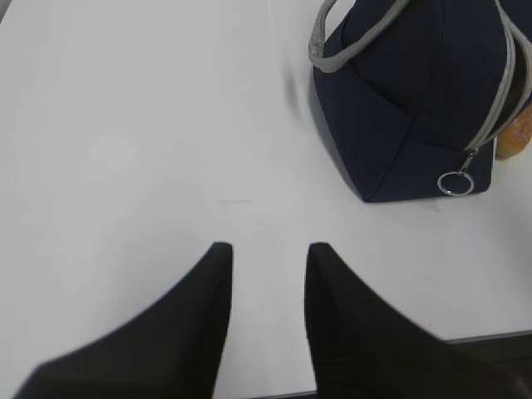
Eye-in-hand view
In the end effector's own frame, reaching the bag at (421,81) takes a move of 113 mm right, 35 mm up and 216 mm forward.
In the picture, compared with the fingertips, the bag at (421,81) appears higher.
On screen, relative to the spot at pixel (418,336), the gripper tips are higher.
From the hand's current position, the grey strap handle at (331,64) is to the right.
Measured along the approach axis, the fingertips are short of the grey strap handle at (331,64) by 296 mm.
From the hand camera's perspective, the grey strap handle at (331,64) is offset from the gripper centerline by 41 mm up.
